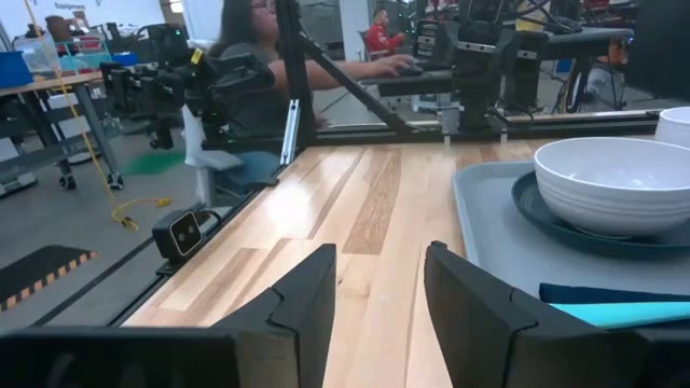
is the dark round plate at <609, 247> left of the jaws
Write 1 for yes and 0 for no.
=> 0
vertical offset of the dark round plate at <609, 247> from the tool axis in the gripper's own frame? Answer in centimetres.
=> down: 10.4 cm
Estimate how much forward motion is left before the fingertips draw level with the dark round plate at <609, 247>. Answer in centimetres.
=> ~19.1 cm
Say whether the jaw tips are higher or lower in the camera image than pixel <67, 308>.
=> higher
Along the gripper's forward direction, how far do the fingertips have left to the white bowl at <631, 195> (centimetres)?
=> ~18.8 cm
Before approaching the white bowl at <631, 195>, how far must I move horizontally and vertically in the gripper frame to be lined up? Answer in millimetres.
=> right: 237 mm, down: 51 mm
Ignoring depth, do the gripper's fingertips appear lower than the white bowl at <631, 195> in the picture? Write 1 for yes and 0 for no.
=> 1
